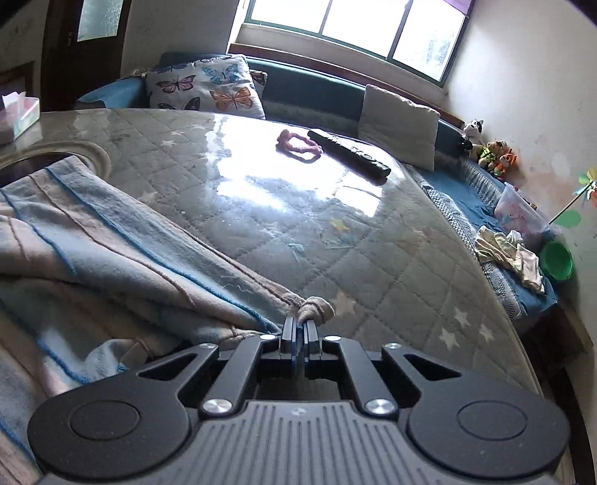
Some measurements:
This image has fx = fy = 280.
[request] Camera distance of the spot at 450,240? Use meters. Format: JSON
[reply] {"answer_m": 0.339}
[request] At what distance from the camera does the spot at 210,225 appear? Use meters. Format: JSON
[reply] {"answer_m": 0.232}
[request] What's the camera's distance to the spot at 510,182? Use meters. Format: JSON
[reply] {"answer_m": 1.513}
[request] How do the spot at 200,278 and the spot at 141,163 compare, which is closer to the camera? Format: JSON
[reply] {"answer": "spot at 200,278"}
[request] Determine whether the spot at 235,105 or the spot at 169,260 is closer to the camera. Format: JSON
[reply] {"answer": "spot at 169,260"}
